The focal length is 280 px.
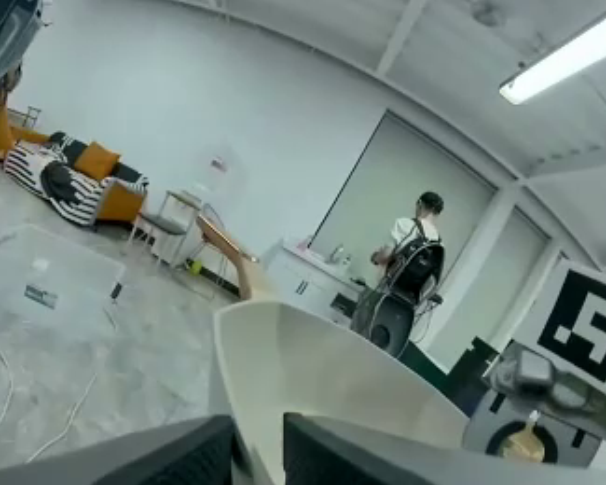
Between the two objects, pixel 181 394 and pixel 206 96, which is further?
pixel 206 96

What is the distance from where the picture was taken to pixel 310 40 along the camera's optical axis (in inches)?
105.61

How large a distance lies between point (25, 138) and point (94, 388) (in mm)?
3342

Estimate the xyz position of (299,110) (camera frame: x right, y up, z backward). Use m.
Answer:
(-0.011, 1.371, -2.866)

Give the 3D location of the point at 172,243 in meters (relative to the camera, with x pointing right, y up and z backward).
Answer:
(-1.217, 0.012, -2.462)

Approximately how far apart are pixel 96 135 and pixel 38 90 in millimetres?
1286

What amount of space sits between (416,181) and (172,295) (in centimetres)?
268.9

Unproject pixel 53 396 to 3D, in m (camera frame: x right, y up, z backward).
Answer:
(-0.872, -0.531, -0.660)

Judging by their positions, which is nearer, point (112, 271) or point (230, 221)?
point (112, 271)

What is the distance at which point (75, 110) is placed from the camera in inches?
103.63

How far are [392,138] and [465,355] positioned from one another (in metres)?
2.896

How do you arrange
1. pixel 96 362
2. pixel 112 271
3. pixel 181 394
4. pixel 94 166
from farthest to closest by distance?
pixel 94 166 > pixel 112 271 > pixel 181 394 > pixel 96 362

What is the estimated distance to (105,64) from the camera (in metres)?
2.639

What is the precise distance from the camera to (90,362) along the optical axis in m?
0.920

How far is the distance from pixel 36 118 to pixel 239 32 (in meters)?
2.756

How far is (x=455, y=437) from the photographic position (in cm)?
25.2

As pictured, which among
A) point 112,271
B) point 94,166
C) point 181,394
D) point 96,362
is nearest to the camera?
point 96,362

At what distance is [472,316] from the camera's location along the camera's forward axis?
3085 mm

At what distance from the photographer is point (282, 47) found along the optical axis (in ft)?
9.265

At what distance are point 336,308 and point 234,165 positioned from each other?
1.747m

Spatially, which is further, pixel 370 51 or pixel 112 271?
pixel 370 51

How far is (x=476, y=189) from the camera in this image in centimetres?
309.0

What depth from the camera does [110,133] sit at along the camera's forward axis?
269.3cm
